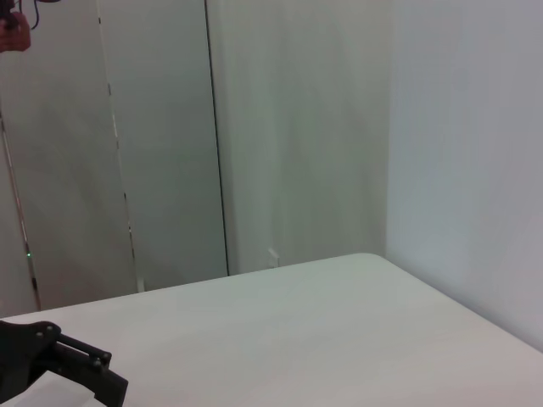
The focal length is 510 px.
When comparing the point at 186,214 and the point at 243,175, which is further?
the point at 186,214

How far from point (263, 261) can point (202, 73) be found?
67.1 cm

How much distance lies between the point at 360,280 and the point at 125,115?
1.22 metres

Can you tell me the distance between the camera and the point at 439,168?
2.041ft

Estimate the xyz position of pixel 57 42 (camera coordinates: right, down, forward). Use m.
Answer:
(-0.673, -0.497, 1.589)

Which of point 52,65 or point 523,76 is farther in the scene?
point 52,65

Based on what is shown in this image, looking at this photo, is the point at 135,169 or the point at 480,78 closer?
the point at 480,78

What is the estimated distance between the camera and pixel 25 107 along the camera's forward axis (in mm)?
1614

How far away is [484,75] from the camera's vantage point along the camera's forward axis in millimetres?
533

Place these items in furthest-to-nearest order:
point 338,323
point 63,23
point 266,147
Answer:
point 63,23
point 266,147
point 338,323

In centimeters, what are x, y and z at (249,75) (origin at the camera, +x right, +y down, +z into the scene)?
(-7.1, -33.5, 133.4)

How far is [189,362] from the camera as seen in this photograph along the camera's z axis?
0.52 metres

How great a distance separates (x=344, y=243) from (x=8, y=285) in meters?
1.25

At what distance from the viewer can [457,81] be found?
1.873 feet

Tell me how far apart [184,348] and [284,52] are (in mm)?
755

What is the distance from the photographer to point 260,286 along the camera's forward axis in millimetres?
694

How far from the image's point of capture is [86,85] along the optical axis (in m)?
1.64

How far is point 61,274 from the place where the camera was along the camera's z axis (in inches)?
70.17

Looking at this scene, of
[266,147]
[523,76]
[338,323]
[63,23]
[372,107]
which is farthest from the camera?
[63,23]

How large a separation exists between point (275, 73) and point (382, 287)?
0.66 metres

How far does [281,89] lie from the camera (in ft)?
3.80

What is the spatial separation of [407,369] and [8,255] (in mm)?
1537

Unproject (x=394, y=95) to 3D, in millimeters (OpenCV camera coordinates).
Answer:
(157, -147, 691)
